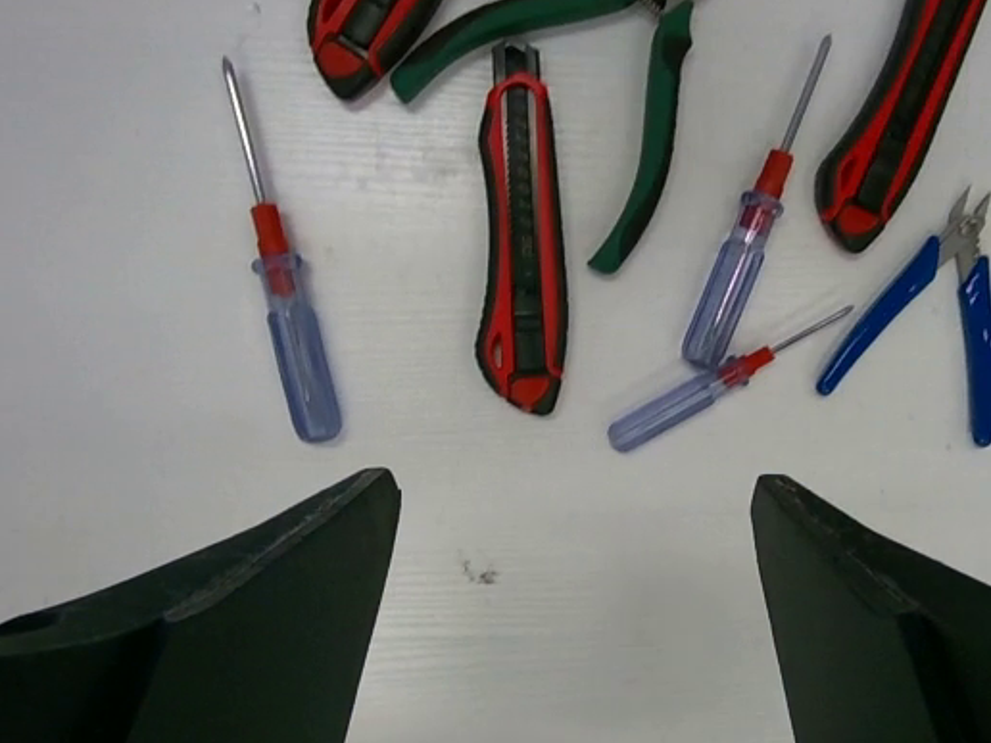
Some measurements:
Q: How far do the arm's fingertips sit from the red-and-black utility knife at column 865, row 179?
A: 24.8cm
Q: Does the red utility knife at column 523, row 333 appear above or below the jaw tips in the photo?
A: above
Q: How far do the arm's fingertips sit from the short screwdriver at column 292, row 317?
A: 21.6cm
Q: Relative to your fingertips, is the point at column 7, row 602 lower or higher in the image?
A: lower
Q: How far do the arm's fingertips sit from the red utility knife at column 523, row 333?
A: 18.3cm
